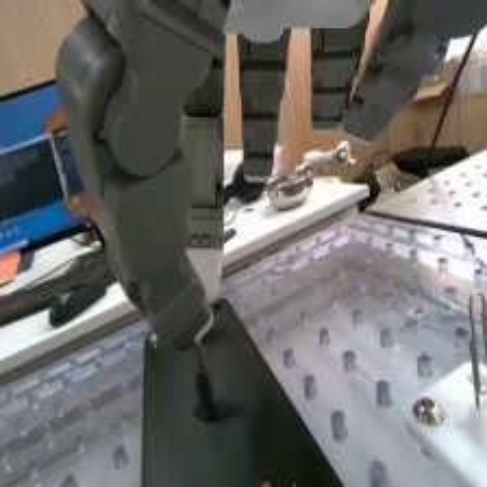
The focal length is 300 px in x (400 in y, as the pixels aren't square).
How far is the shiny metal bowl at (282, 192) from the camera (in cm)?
71.7
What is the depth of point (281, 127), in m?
2.641
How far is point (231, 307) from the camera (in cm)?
22.8
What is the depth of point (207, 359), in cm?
18.3
